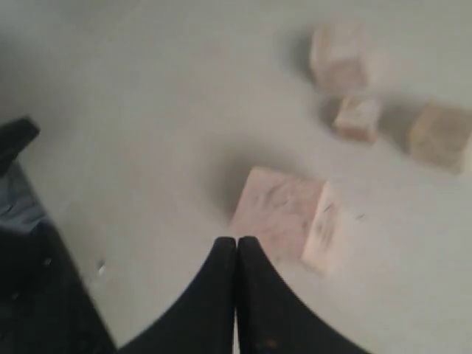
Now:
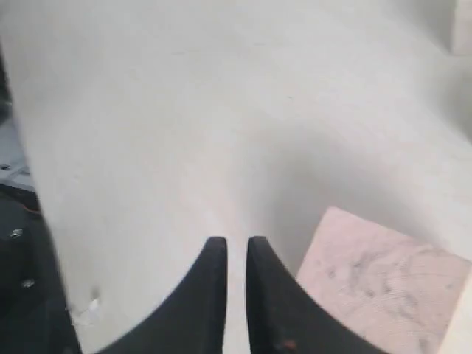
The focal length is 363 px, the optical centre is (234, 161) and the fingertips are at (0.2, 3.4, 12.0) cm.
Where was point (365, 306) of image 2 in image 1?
[274, 212]
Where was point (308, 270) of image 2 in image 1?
[244, 200]
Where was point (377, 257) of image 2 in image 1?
[278, 187]
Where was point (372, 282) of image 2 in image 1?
[276, 200]
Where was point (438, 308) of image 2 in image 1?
[309, 206]
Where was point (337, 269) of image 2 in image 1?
[259, 197]
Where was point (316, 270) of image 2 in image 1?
[248, 200]
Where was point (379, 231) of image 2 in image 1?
[279, 175]
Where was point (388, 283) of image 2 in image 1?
[284, 199]
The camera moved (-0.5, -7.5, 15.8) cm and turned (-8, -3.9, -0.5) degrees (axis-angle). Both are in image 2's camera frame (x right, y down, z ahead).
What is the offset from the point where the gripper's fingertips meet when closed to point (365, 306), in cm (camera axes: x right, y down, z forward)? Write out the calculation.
In image 1: (274, 212)
Lens distortion: small
Without the rotation = (274, 212) rotated by (8, 3.9, 0.5) degrees = (299, 162)
Disparity in y = 162 − 306 = -144 px
Pixels from centre = 162 − 161 = 1 px
Depth = (focal length × move down − pixels from centre × move ahead) ÷ disparity = (363 × (-7.5) − 1 × 15.8) ÷ (-144) = (-2722.5 − 15.8) ÷ (-144) = -2738.3 ÷ (-144) = 19.0 cm
Right of the camera = (x − centre x) × depth ÷ focal length = (365 − 234) × 19.0 ÷ 363 = 6.9 cm
Down from the camera = (y − centre y) × depth ÷ focal length = (306 − 161) × 19.0 ÷ 363 = 7.6 cm
Offset = (right, down, depth) − fingertips = (6.9, 7.6, 19.0) − (0.2, 3.4, 12.0) = (6.7, 4.2, 7.0) cm
Between the fingers? no
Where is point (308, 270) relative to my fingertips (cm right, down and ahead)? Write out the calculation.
In image 1: (244, 200)
Lens distortion: small
Without the rotation = (244, 200) rotated by (8, 3.9, 0.5) degrees = (269, 149)
Disparity in y = 149 − 270 = -121 px
Pixels from centre = 149 − 161 = -12 px
Depth = (focal length × move down − pixels from centre × move ahead) ÷ disparity = (363 × (-7.5) − (-12) × 15.8) ÷ (-121) = (-2722.5 − (-189.6)) ÷ (-121) = -2532.9 ÷ (-121) = 20.9 cm
Right of the camera = (x − centre x) × depth ÷ focal length = (308 − 234) × 20.9 ÷ 363 = 4.3 cm
Down from the camera = (y − centre y) × depth ÷ focal length = (270 − 161) × 20.9 ÷ 363 = 6.3 cm
Offset = (right, down, depth) − fingertips = (4.3, 6.3, 20.9) − (0.2, 3.4, 12.0) = (4.1, 2.9, 8.9) cm
Between the fingers? no
